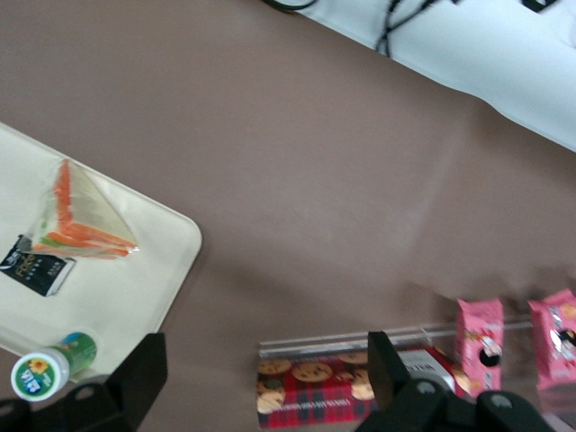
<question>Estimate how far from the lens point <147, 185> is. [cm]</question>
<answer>That's 48.4 cm.</answer>
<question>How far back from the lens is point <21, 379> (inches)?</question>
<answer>Depth: 15.3 in.</answer>
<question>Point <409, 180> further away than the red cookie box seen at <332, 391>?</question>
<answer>yes</answer>
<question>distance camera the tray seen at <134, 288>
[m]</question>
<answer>I'd say 0.478 m.</answer>
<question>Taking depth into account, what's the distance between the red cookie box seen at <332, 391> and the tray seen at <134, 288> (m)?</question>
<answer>About 0.296 m, straight-line.</answer>
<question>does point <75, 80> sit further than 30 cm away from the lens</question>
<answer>yes</answer>
